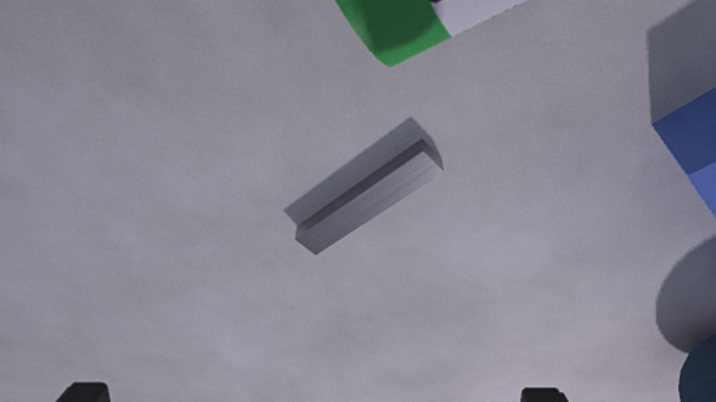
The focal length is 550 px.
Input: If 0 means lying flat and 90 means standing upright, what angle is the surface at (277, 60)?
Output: 0 deg
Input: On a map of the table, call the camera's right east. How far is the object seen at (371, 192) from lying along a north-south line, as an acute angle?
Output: 46 deg
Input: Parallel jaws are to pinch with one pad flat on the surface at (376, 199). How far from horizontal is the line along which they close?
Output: 90 deg
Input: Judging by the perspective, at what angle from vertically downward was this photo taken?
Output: 40 deg
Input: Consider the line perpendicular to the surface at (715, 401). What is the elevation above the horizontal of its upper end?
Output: 14 deg
